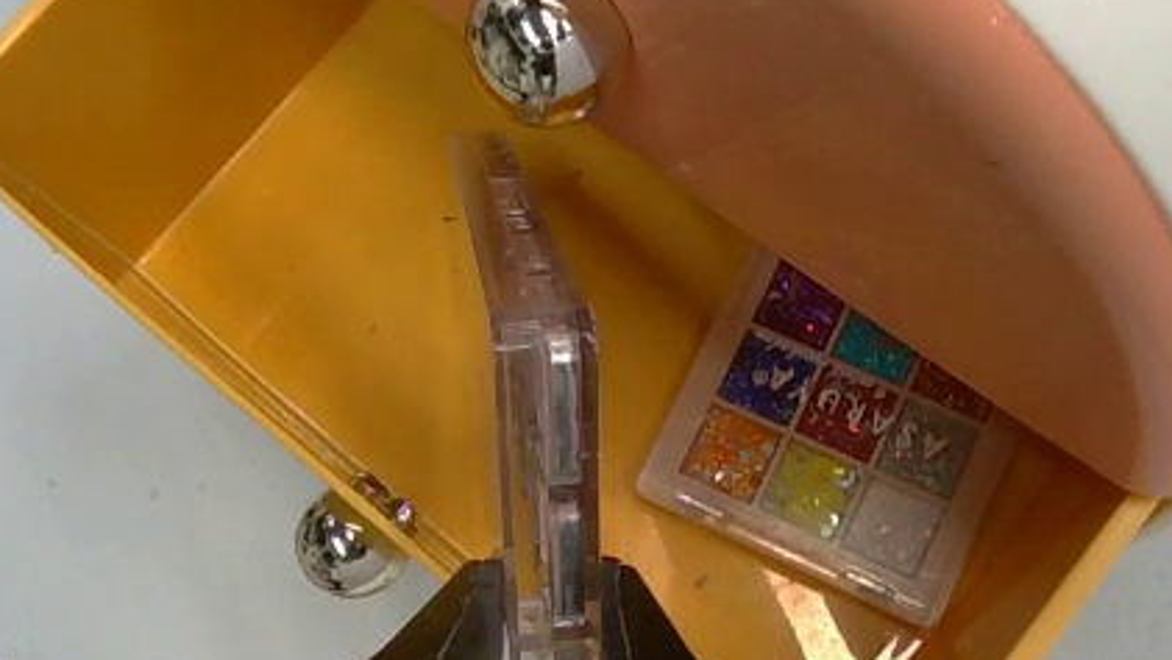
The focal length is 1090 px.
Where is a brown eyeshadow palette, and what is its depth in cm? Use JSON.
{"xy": [535, 382], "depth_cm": 13.9}
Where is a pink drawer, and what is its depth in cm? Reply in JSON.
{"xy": [875, 90], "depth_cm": 12.3}
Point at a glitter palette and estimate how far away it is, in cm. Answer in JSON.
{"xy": [830, 430], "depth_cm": 24.0}
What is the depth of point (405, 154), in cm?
27.0
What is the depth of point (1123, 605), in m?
0.326
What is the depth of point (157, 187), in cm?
26.0
